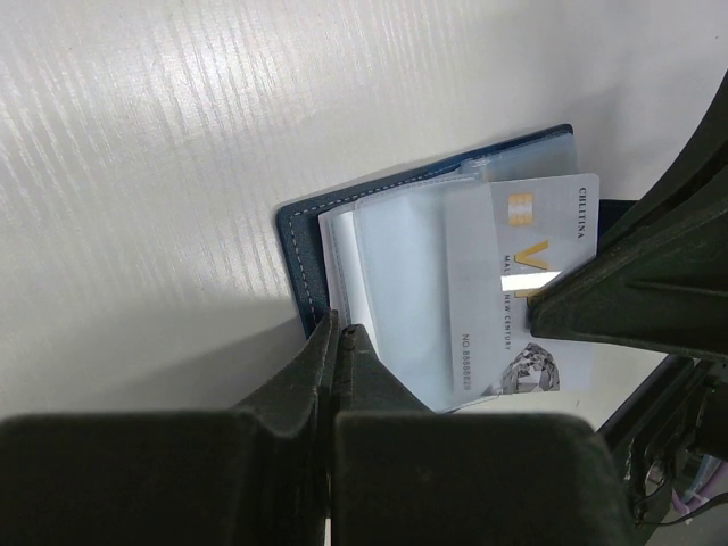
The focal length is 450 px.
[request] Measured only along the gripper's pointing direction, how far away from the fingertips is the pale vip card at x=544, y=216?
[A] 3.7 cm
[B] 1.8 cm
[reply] A
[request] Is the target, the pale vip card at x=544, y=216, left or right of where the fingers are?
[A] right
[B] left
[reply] A
